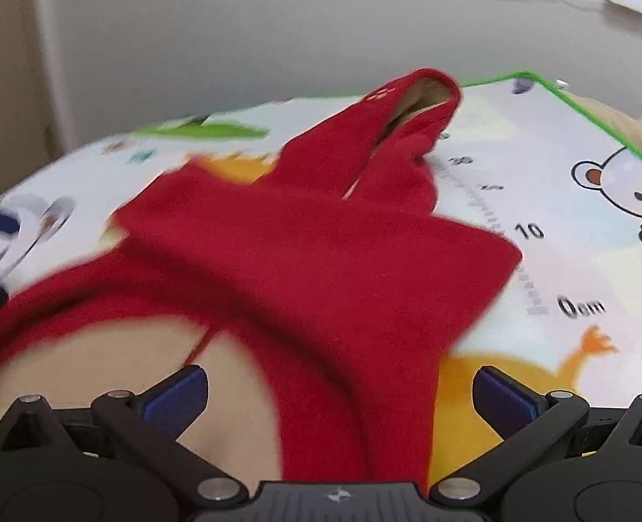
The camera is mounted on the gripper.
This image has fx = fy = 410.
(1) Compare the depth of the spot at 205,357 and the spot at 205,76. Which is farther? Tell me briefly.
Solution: The spot at 205,76 is deeper.
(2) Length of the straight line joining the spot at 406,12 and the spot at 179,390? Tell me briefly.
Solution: It comes to 97.2 cm.
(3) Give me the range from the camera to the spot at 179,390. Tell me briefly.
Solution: Maybe 10.5 cm.
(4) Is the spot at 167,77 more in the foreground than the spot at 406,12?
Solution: No
